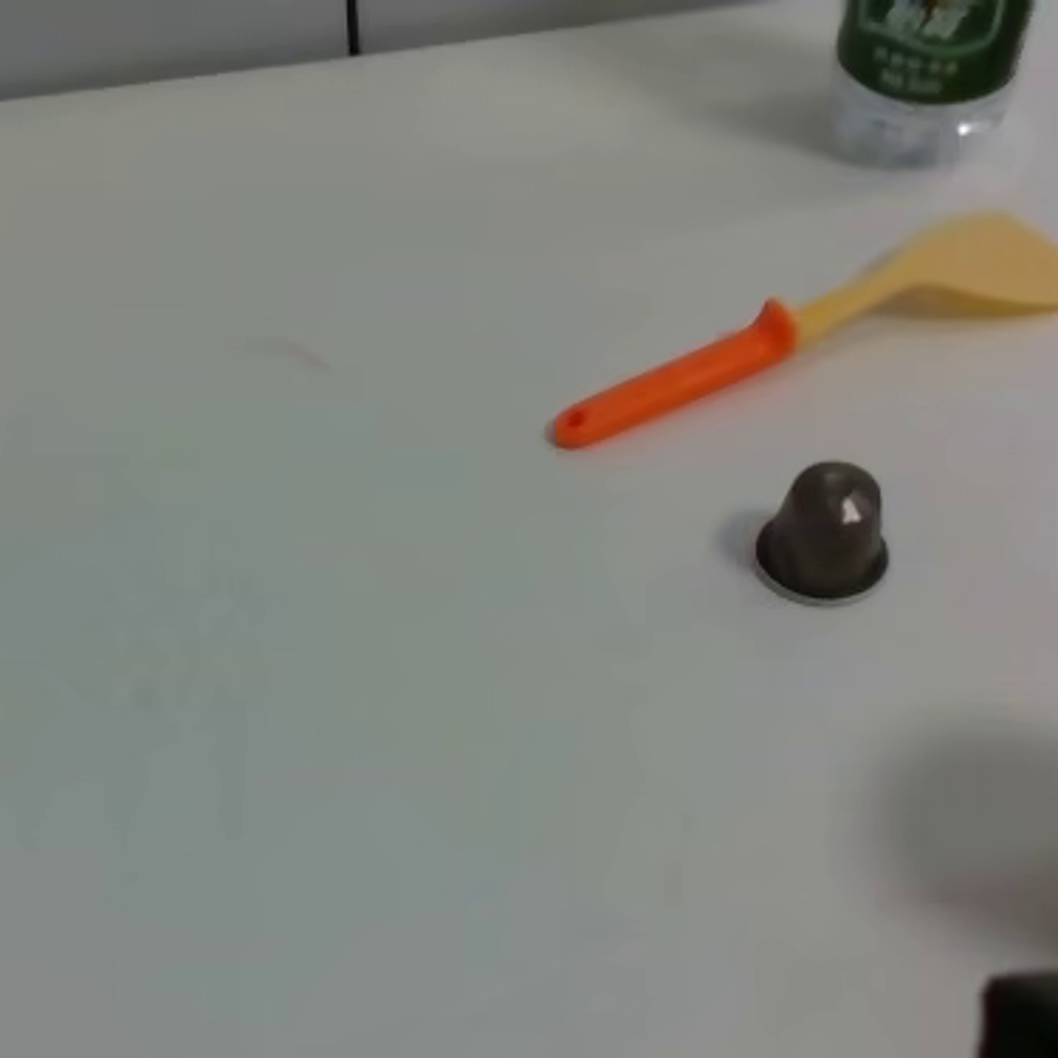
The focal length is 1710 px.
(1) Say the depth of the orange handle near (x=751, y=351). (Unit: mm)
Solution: 532 millimeters.
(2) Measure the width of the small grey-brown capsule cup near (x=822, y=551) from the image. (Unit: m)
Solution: 0.032 meters.
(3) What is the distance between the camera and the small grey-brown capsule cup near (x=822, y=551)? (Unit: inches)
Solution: 18.6 inches.
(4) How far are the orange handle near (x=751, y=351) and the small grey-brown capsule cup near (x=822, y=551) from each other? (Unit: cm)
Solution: 8.9 centimeters.
